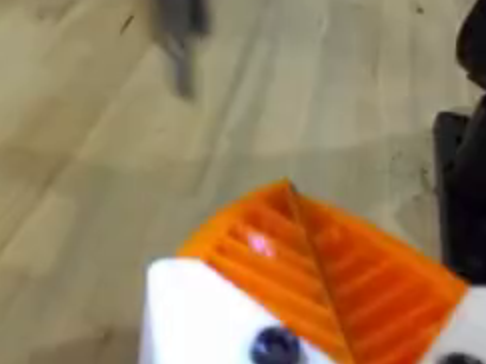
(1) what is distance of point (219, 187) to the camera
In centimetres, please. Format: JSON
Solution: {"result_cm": 48.8}
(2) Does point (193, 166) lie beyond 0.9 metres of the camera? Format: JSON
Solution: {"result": false}
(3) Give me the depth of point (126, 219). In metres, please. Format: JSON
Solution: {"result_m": 0.444}
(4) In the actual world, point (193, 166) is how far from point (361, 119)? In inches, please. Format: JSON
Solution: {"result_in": 6.5}
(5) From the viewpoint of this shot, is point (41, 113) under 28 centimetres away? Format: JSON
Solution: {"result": false}
